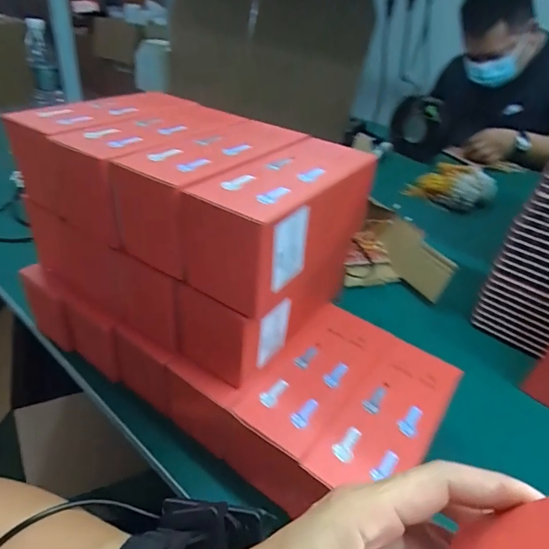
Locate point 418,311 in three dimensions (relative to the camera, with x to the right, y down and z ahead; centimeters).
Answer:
(21.9, 5.7, 61.7)

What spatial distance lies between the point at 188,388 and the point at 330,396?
12.7cm

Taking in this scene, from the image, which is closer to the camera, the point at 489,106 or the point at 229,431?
the point at 229,431

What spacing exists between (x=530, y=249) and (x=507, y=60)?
2.543ft

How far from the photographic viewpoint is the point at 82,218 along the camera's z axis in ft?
1.236

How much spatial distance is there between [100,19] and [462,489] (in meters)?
1.949

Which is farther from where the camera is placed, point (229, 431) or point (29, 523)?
point (229, 431)

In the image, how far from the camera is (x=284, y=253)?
0.299 meters

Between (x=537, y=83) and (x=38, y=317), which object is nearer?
(x=38, y=317)

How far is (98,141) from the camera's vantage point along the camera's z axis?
1.147ft

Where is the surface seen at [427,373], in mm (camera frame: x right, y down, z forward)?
(145, 94, 383)

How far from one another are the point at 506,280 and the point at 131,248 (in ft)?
1.522

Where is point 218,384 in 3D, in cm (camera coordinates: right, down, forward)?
(-5.0, 9.9, 36.5)

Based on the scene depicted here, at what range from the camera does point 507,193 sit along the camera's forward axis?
858 millimetres

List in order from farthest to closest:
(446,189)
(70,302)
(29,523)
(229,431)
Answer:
(446,189) > (70,302) > (229,431) > (29,523)

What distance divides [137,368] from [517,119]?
1203 mm

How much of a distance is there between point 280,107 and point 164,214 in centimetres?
92.4

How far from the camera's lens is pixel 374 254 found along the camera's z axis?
686 millimetres

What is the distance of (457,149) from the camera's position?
1.060 m

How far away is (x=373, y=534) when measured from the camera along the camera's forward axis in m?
0.161

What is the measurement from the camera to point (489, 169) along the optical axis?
1026mm

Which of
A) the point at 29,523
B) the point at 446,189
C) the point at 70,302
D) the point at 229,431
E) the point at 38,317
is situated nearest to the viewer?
the point at 29,523

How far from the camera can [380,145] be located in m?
1.062
